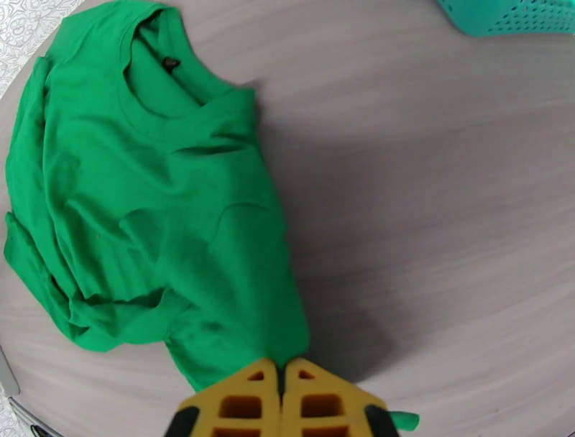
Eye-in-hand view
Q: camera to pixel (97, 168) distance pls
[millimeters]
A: 227 mm or so.
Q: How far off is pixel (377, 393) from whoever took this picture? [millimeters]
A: 168 mm, roughly.
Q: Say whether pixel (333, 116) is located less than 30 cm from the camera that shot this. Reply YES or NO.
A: YES
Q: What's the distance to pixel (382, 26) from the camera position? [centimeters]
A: The camera is 17.2 cm from pixel (382, 26).
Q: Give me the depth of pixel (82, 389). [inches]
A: 9.9 in or so.
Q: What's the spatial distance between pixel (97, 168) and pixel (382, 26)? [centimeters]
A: About 26.1 cm.
